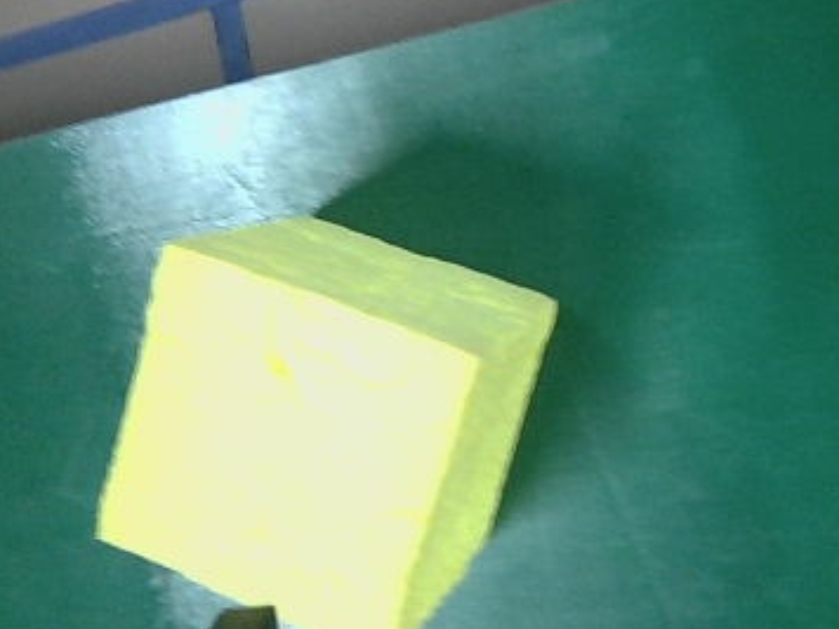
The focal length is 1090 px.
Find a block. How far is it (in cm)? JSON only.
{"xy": [326, 444], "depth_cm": 19.2}
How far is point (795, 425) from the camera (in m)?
0.226
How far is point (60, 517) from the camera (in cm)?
27.5
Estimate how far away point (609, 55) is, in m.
0.230
